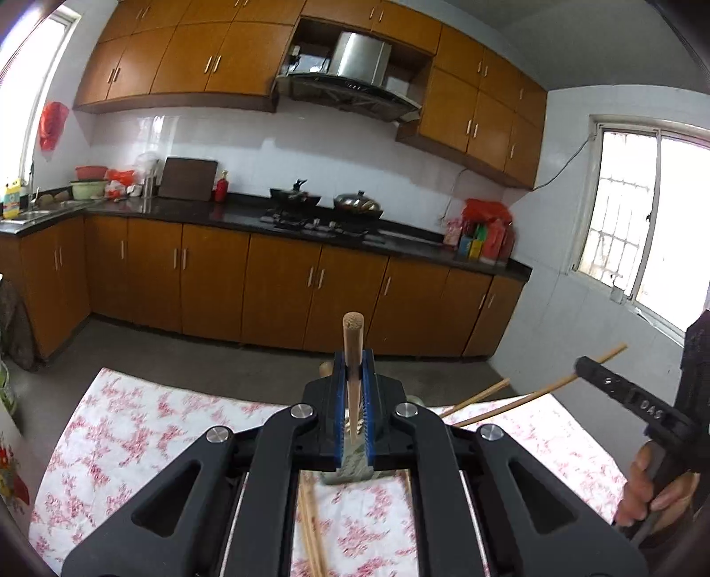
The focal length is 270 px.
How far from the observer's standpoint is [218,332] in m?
1.458

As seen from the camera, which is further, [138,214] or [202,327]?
[202,327]

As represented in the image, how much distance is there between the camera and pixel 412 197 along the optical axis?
197.5 cm

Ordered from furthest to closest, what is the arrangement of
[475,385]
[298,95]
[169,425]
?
[475,385] → [298,95] → [169,425]

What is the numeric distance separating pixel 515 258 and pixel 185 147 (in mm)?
2660

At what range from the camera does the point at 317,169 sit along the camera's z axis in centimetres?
175.7

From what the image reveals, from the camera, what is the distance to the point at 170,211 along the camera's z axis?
4.065 ft

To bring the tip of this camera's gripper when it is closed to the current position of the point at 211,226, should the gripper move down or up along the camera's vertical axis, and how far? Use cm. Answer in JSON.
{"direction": "up", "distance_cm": 34.8}

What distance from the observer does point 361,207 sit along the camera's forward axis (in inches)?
61.05

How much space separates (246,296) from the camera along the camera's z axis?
55.68 inches

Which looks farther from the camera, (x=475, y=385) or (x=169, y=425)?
(x=475, y=385)

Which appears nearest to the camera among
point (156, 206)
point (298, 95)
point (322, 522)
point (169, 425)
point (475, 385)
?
point (322, 522)

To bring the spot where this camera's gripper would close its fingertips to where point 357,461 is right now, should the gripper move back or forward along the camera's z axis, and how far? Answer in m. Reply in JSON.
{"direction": "forward", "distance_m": 0.194}

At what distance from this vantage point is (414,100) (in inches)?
59.57

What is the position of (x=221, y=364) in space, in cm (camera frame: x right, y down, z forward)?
(-74.6, 42.5, 137.4)

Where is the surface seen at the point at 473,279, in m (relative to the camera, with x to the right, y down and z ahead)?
(0.784, -0.058, 1.689)

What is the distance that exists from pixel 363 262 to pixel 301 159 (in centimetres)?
87.3

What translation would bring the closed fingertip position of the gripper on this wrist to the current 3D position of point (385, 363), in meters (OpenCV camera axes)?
(0.209, 0.468, 1.654)

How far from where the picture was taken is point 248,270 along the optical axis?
136.0 centimetres

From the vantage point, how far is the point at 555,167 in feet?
5.011

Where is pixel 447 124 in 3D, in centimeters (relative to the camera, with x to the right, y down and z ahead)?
(59.6, -105.3, 145.9)

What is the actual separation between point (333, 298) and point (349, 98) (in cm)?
121.8

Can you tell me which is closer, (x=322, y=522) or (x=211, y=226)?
(x=322, y=522)

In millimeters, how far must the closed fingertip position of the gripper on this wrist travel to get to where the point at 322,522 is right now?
322

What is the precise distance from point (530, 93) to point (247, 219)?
234.1 cm

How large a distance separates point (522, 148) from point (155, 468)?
2.487 m

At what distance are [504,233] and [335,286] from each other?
1340 millimetres
